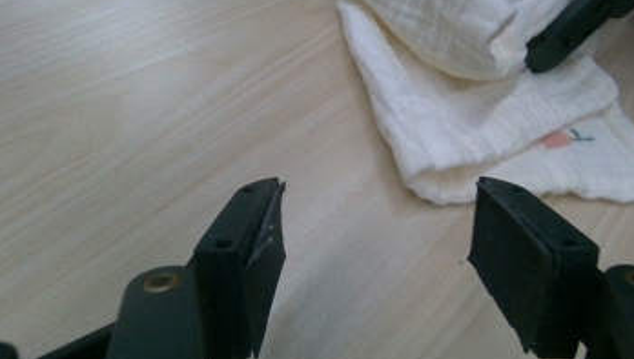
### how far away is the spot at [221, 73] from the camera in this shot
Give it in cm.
about 20.1cm

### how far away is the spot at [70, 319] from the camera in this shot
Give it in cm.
about 13.5cm

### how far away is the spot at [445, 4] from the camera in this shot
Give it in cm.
about 19.5cm

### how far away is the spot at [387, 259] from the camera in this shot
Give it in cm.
about 15.3cm

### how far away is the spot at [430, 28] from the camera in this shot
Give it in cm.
about 20.5cm

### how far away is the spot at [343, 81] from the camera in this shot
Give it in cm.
about 20.5cm

